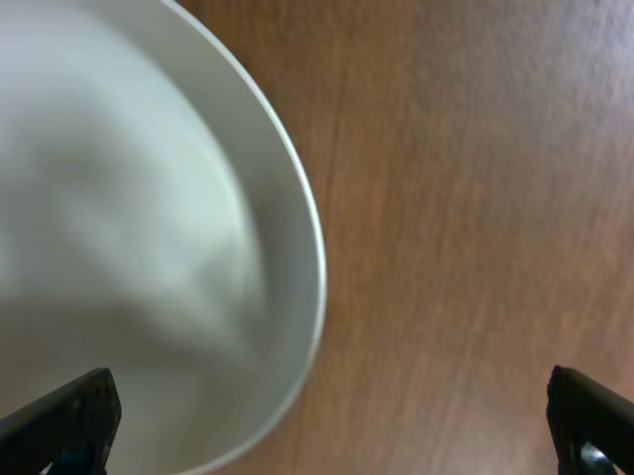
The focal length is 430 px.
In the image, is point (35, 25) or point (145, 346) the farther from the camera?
point (145, 346)

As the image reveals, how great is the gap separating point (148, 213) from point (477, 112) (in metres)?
0.14

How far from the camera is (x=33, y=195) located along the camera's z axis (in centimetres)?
19.8

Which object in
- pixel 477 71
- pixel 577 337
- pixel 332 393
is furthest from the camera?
pixel 332 393

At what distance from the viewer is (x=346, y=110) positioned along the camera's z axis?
0.542ft

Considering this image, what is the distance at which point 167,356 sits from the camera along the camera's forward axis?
0.708 feet

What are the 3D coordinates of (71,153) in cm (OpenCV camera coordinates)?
(-10.8, -3.7, 18.9)

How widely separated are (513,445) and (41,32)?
0.909 feet

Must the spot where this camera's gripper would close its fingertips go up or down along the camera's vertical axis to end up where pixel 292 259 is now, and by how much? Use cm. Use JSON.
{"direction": "up", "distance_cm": 2.5}

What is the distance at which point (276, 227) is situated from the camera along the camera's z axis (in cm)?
18.4

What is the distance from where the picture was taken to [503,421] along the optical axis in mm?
200

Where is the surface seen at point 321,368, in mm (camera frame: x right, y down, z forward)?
(2, 63, 205)

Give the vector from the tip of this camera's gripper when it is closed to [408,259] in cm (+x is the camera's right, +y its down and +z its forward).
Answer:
(3.8, -2.5, 8.6)

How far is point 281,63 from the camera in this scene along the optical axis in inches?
6.42

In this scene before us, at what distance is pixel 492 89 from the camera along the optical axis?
0.15 metres

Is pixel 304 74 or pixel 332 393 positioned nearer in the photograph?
pixel 304 74

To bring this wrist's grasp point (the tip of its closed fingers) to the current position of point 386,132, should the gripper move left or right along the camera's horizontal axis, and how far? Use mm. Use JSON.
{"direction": "right", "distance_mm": 26}

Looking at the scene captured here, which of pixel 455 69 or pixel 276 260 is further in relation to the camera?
pixel 276 260

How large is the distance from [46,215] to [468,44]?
19.6 cm

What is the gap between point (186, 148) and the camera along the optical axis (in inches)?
7.08

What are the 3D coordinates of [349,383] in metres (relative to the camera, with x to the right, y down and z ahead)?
(0.016, 0.070, 0.206)

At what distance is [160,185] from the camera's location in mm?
187

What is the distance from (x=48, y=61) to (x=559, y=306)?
0.774 ft

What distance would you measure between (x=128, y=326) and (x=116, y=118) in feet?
0.33

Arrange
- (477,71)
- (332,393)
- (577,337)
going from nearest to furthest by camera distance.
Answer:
1. (477,71)
2. (577,337)
3. (332,393)

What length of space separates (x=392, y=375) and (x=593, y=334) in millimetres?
88

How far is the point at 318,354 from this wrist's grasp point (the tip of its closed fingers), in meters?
0.11
